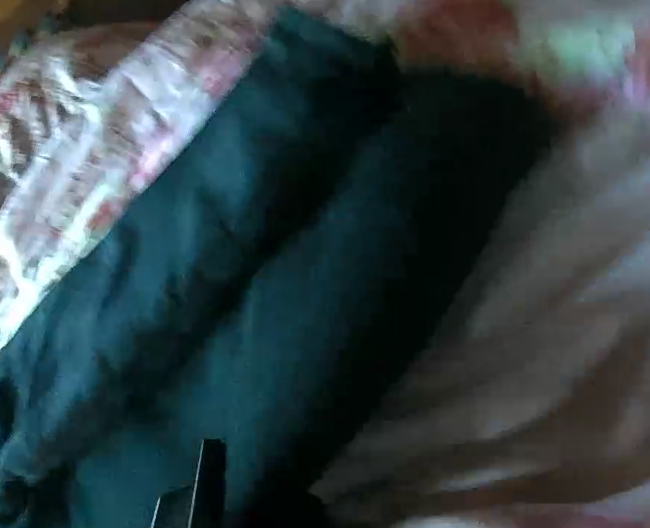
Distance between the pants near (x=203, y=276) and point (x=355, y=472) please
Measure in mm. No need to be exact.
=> about 90 millimeters
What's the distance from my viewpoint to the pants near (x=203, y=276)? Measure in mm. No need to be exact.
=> about 162 millimeters
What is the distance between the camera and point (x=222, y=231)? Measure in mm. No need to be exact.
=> about 161 millimeters
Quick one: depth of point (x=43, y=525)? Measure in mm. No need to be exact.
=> about 162 millimeters
